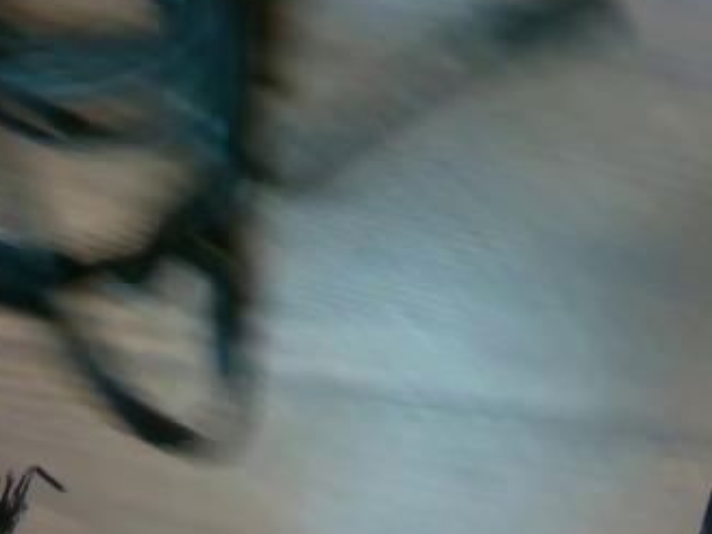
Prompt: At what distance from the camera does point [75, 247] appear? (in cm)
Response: I'd estimate 20.8 cm.

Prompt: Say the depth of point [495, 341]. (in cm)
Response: Point [495, 341] sits about 19.1 cm away.

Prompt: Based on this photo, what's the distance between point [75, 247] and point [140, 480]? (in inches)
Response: 3.6 in

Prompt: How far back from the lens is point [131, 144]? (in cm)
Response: 18.7 cm or so.

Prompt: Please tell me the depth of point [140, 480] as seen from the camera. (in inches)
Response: Point [140, 480] sits about 9.9 in away.

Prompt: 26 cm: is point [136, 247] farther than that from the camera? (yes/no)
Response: No.

